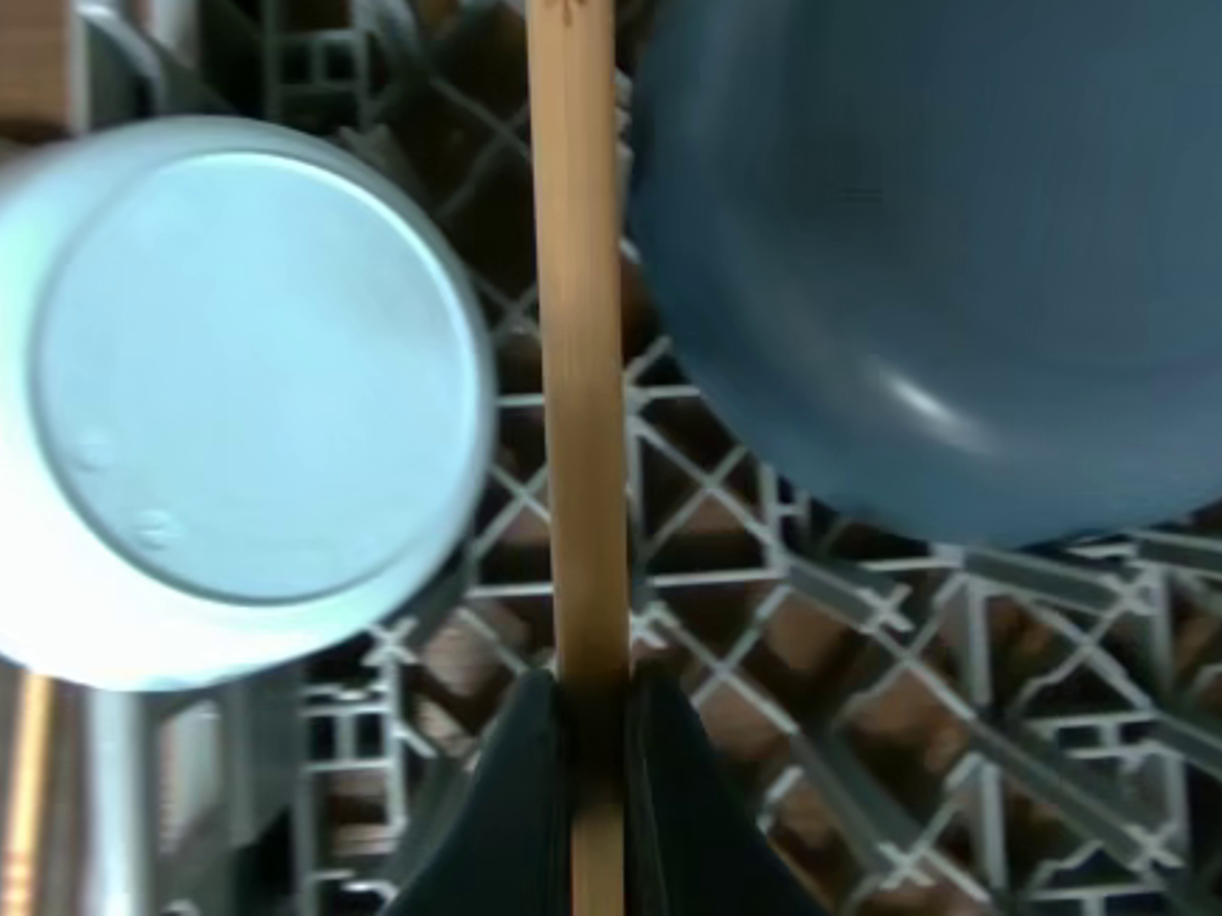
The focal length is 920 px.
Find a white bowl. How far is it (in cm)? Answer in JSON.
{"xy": [169, 383], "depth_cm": 15.1}
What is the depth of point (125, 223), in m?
0.148
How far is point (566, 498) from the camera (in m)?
0.085
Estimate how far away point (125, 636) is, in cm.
15.5
